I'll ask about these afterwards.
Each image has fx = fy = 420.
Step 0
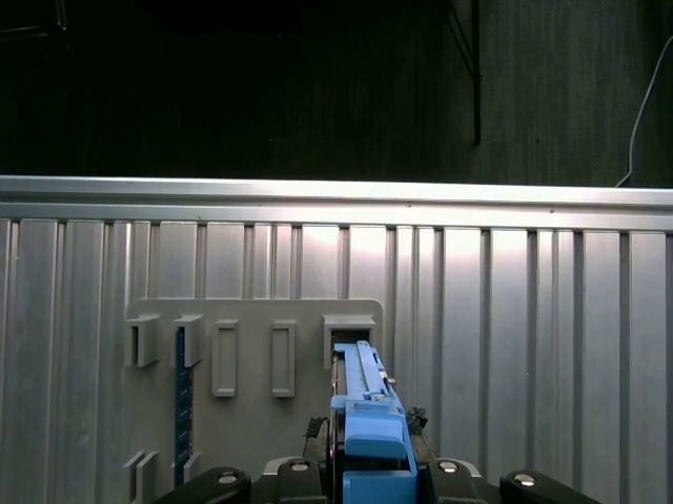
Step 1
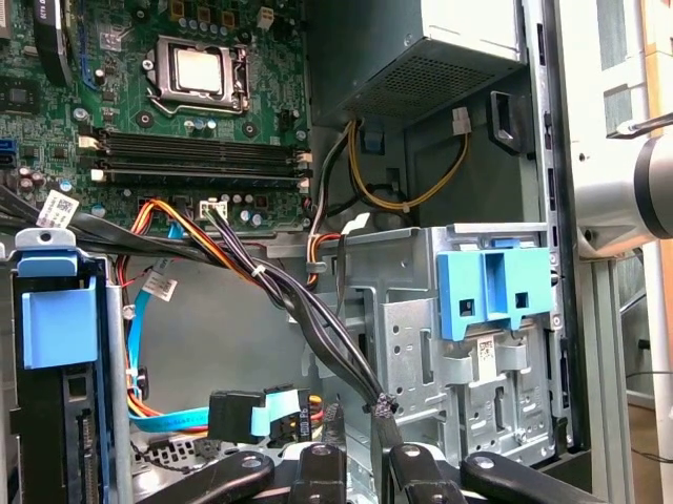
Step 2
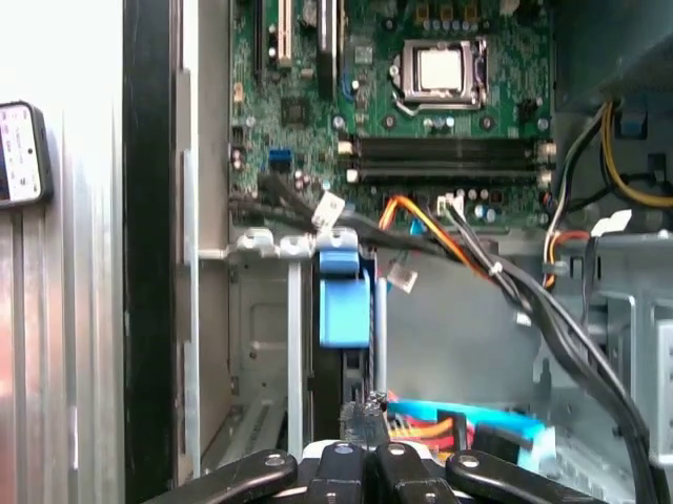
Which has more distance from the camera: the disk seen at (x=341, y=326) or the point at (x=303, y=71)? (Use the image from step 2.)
The point at (x=303, y=71).
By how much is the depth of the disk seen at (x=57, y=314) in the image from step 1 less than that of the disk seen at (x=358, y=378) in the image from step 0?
3.7 centimeters.
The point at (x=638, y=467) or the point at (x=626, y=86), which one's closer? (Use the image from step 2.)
The point at (x=638, y=467).
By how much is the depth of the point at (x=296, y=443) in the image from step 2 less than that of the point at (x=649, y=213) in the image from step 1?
26.4 centimeters.
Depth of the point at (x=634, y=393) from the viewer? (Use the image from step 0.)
Roughly 34.3 centimeters.
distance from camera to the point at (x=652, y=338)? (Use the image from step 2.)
Roughly 17.8 centimeters.
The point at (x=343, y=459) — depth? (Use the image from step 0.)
Roughly 12.2 centimeters.
